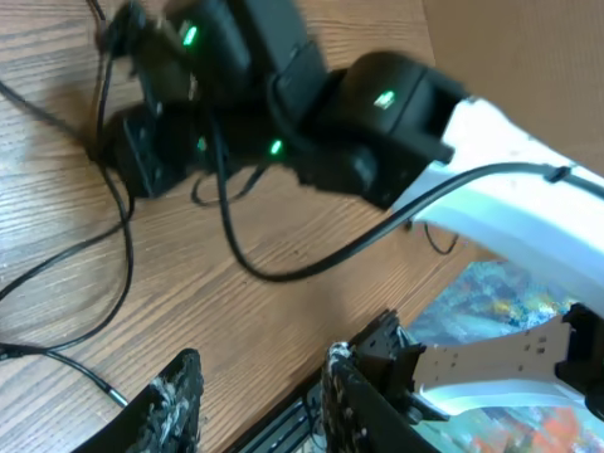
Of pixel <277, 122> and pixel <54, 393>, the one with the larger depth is pixel <54, 393>.
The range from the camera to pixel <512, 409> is 1089 millimeters.
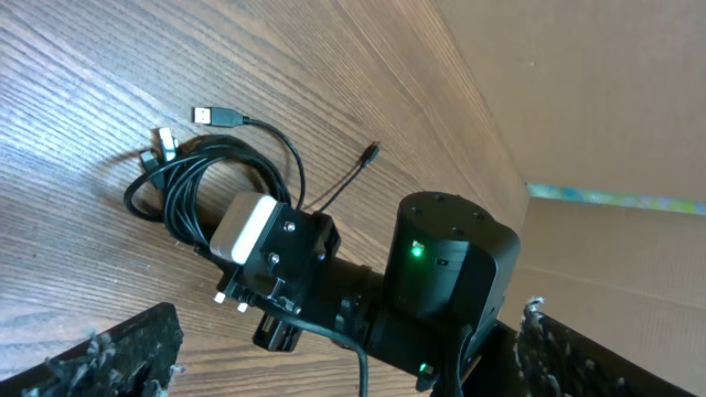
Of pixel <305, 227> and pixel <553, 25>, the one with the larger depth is pixel <553, 25>.
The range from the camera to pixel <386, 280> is 229 millimeters.
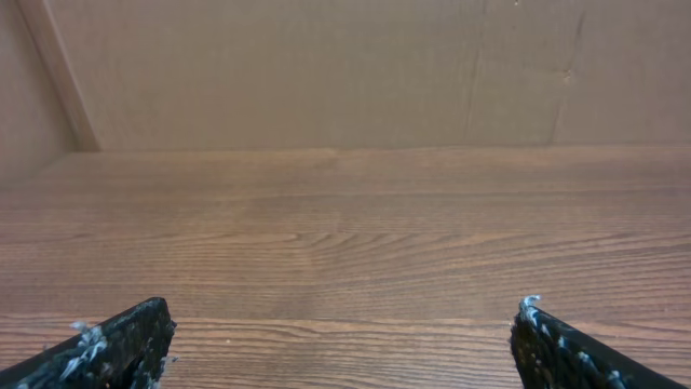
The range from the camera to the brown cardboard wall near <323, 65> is 564 millimeters.
